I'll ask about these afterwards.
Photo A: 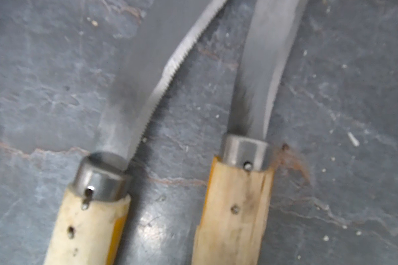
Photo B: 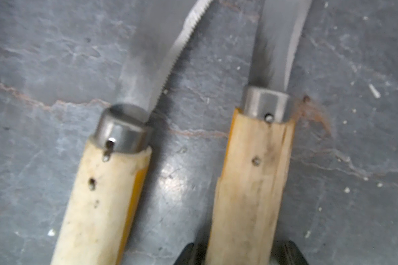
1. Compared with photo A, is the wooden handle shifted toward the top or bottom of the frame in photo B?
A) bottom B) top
B
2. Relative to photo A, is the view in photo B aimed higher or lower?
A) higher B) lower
B
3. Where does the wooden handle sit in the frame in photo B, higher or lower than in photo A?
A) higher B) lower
A
